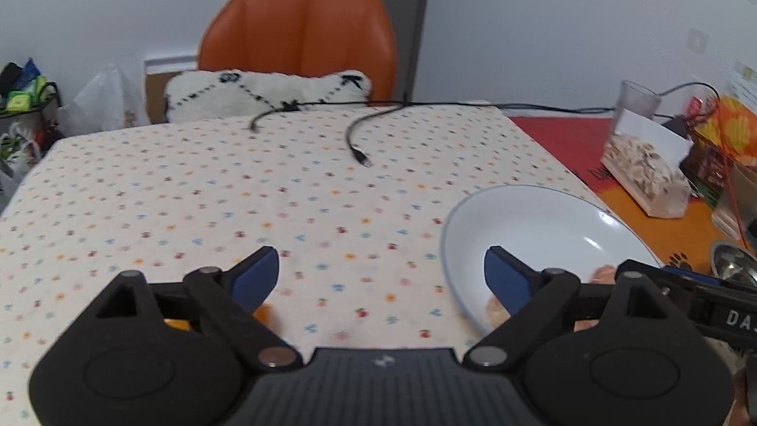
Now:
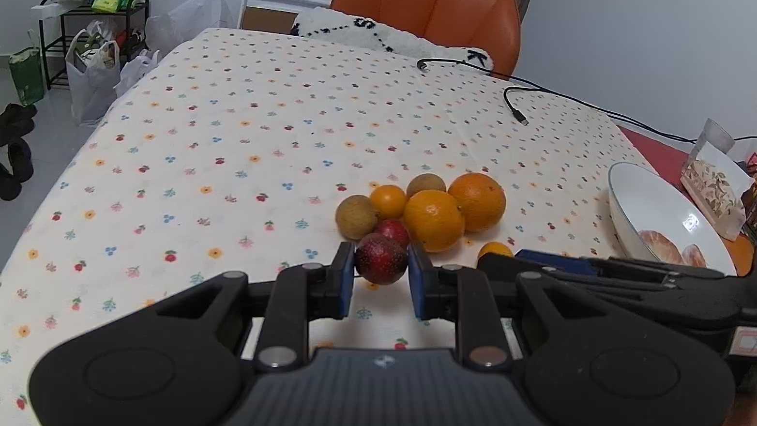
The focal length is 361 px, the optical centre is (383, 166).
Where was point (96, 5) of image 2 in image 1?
[9, 106]
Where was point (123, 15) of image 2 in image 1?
[37, 111]
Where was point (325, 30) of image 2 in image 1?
[193, 95]
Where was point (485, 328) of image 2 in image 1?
on the gripper
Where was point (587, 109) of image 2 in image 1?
[471, 111]
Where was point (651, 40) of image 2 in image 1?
[555, 5]
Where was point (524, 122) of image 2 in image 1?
[366, 162]
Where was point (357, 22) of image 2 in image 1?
[222, 78]
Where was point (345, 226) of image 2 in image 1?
hidden
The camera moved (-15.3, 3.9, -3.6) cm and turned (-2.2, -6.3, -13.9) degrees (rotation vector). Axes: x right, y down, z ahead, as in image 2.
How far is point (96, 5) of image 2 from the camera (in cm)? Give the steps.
Same point in image 1: (9, 106)
Lens distortion: too large to triangulate
Estimated depth ≈ 107.9 cm
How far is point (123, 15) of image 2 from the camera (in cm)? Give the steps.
Same point in image 1: (37, 111)
Lens distortion: too large to triangulate
Estimated depth ≈ 117.8 cm
